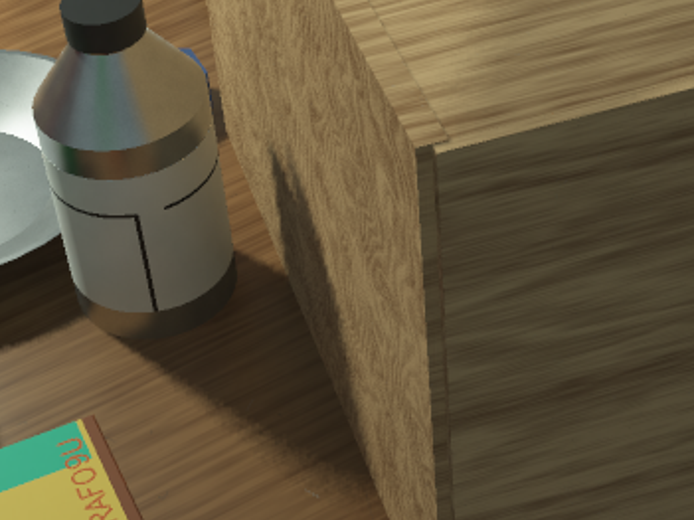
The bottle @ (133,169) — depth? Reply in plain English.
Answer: Close to 62.4cm.
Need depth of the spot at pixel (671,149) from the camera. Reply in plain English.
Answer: It's about 44.3cm away.
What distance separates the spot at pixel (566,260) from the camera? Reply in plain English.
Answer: Its depth is about 45.8cm.
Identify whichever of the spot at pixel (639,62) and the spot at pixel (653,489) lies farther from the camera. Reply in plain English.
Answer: The spot at pixel (653,489) is deeper.
